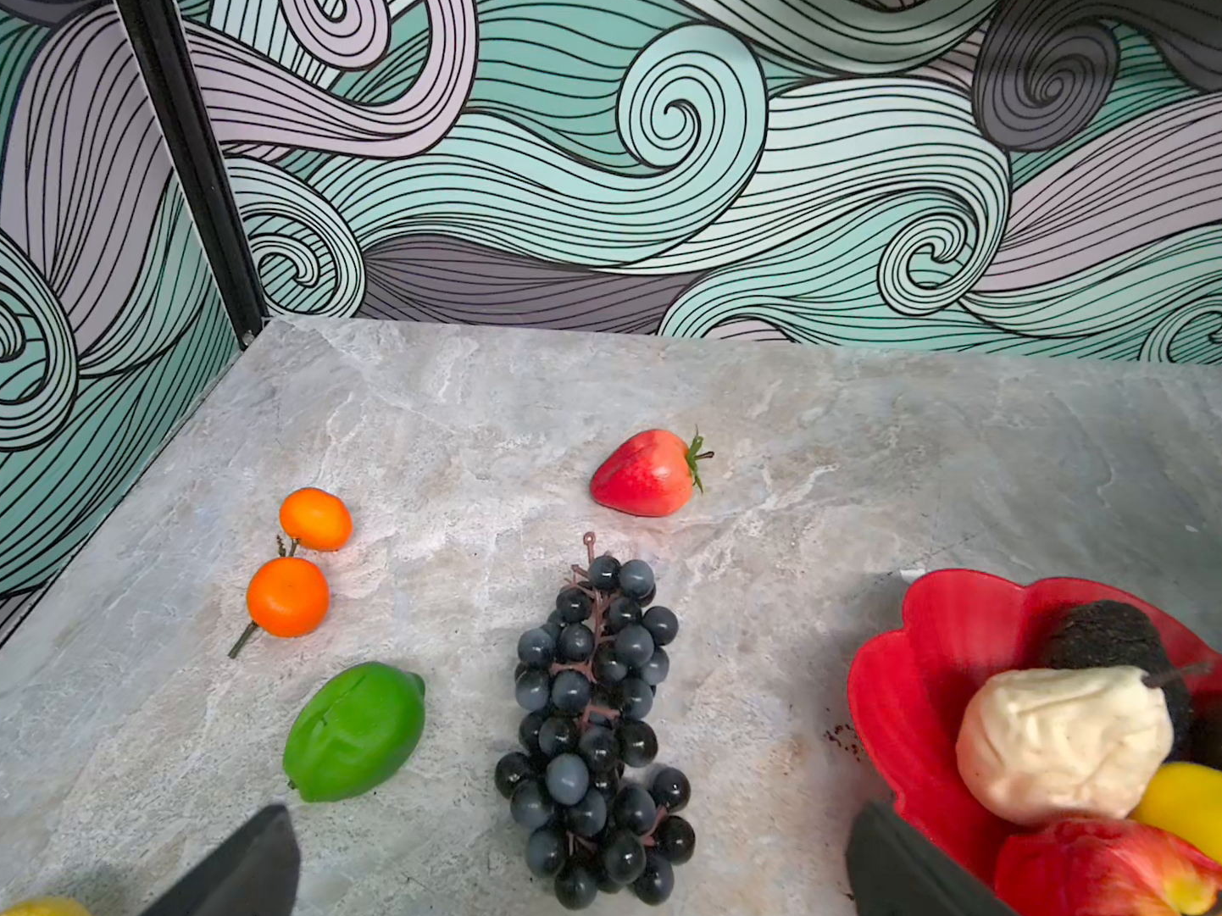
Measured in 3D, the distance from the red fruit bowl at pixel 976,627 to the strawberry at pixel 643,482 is 207 mm.
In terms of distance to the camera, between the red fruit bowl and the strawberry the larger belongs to the strawberry.
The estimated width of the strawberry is 70 mm.
